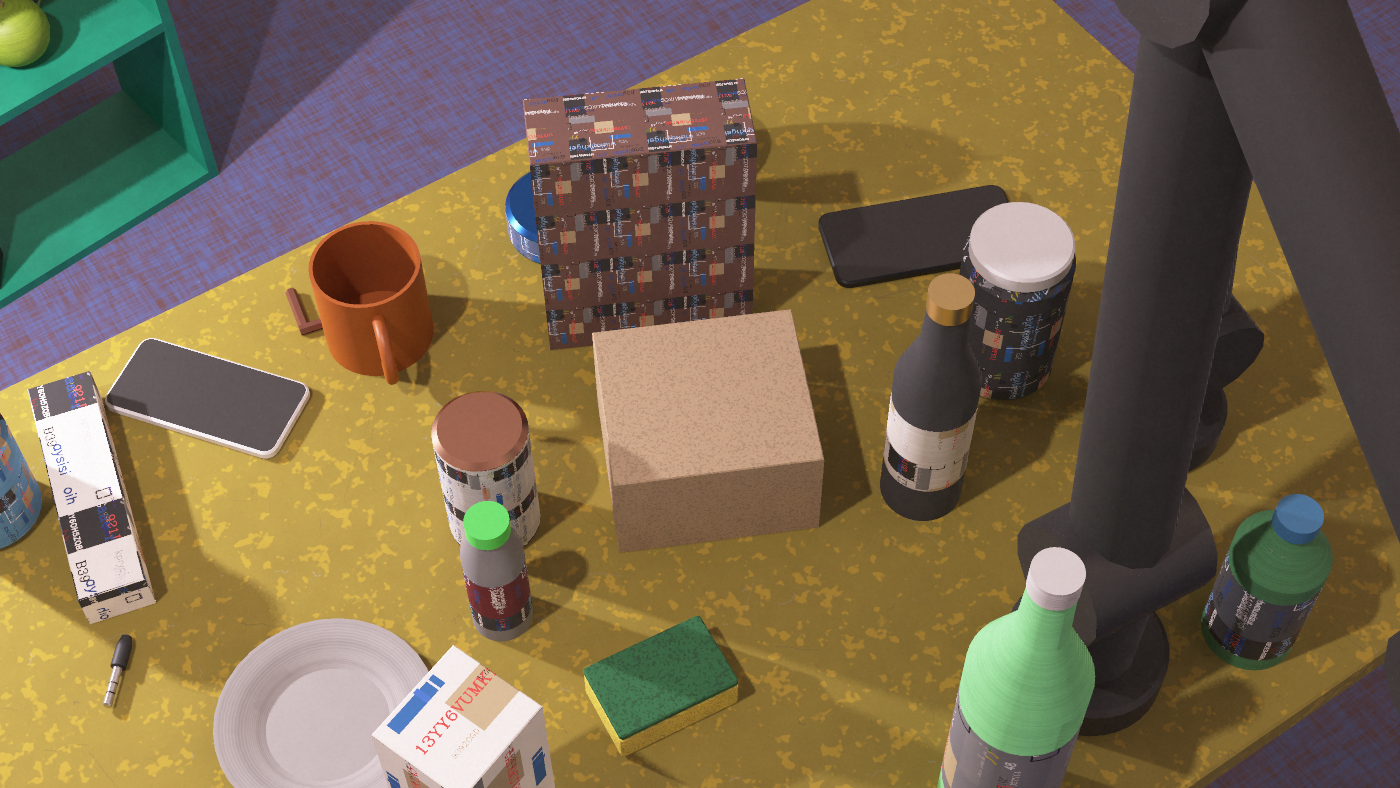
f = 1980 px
The bottle at (1023,687) appears at a camera distance of 1.13 m.
Between point (1134,127) and the can at (486,460), the more distant from the lens is the can at (486,460).
Looking through the camera, the box at (643,206) is about 1.41 m away.
The camera sees point (589,166) at a depth of 1.37 m.
The range from the camera to point (275,388) is 1.50 m.
